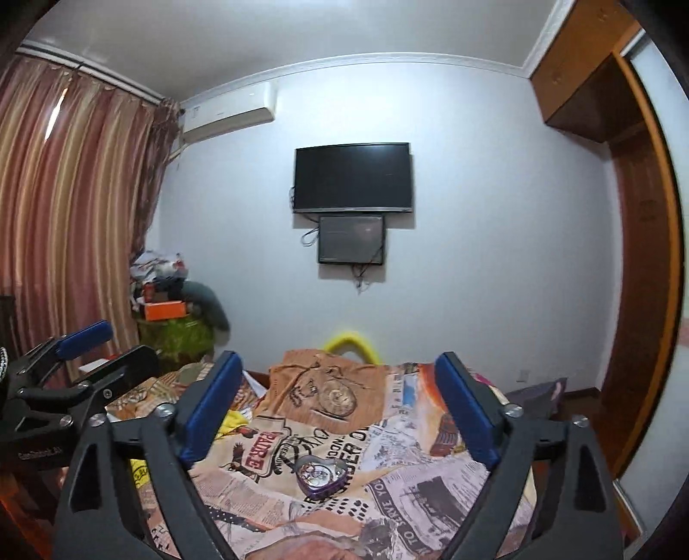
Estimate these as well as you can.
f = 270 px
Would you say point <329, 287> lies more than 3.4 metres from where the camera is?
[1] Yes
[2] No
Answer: [2] No
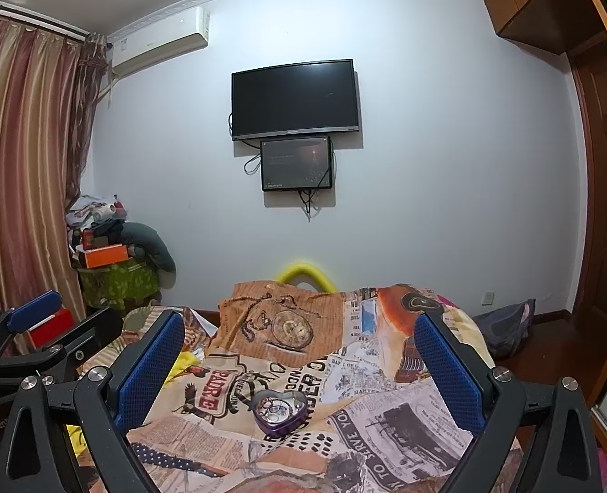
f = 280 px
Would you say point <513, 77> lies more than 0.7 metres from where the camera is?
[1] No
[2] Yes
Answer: [2] Yes
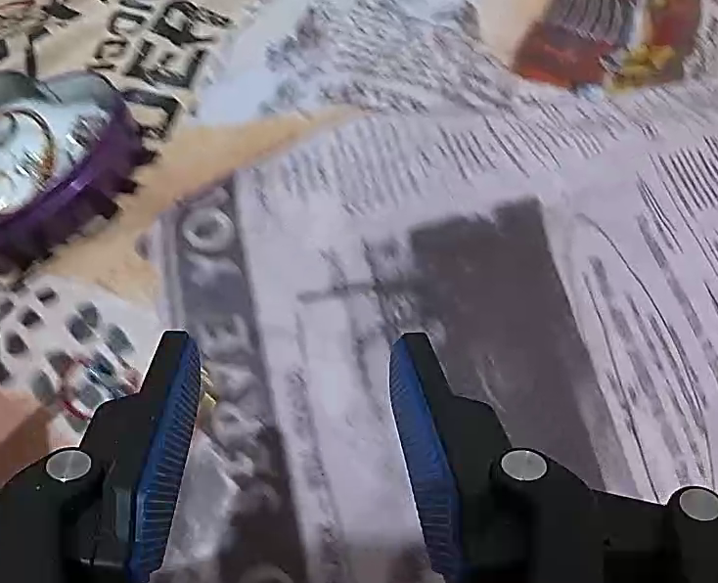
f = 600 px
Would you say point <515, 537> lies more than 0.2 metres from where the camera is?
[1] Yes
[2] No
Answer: [2] No
